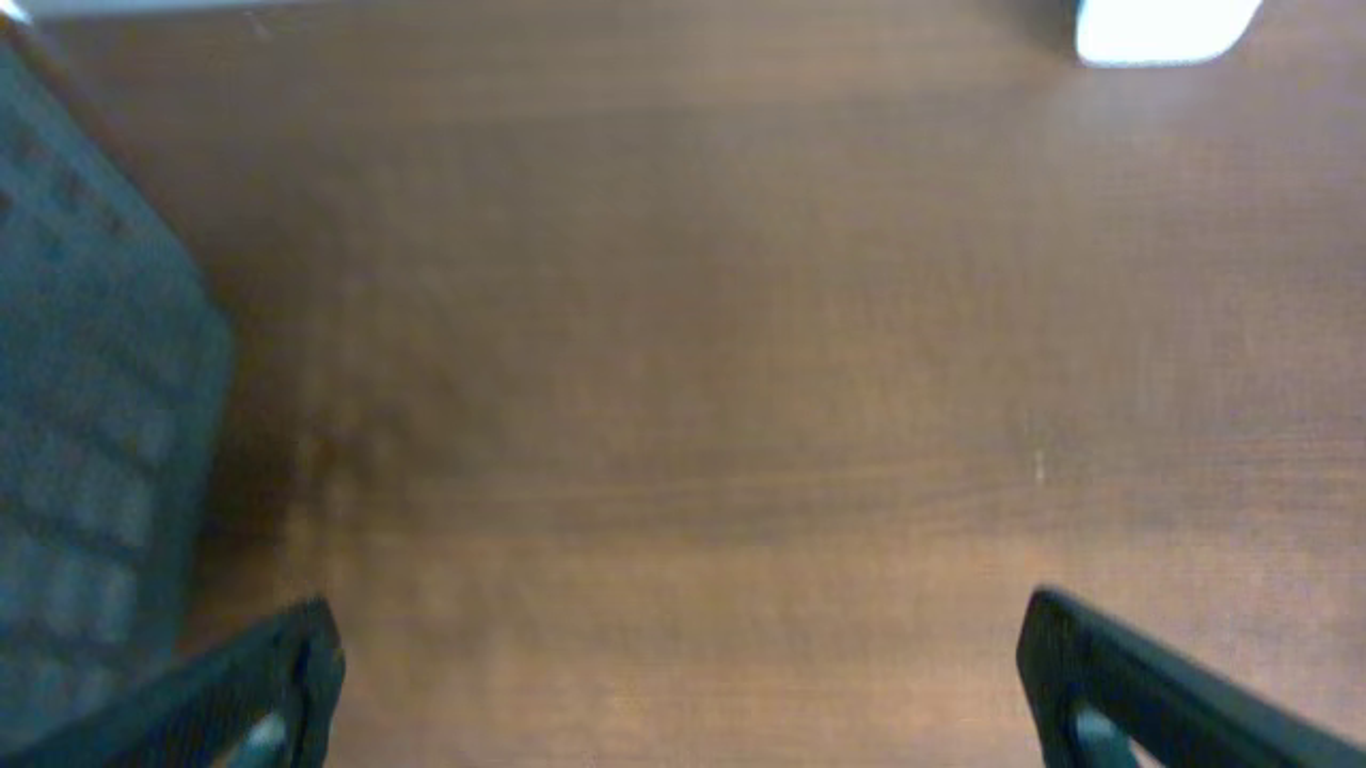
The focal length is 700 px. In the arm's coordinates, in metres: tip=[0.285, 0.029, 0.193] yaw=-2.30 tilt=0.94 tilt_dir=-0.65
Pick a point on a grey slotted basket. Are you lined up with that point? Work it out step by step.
Grey slotted basket: at (116, 340)
Spot straight below the gripper: (731, 704)
Offset right in the image ~ -0.244 m
Offset up in the image ~ 0.129 m
Image right, in the arm's axes = (cos(yaw), sin(yaw)) = (cos(-2.30), sin(-2.30)) = (-0.666, -0.746)
Image up, in the arm's axes = (-sin(yaw), cos(yaw)) = (0.746, -0.666)
Move = offset right * image right + offset up * image up = -0.244 * (-0.666, -0.746) + 0.129 * (0.746, -0.666) = (0.259, 0.096) m
Goal = tip + move = (0.285, 0.029) + (0.259, 0.096) = (0.544, 0.125) m
Length of the move = sqrt(0.259**2 + 0.096**2) = 0.276 m
Lined up (within 0.02 m)? 0.276 >= 0.02, so no
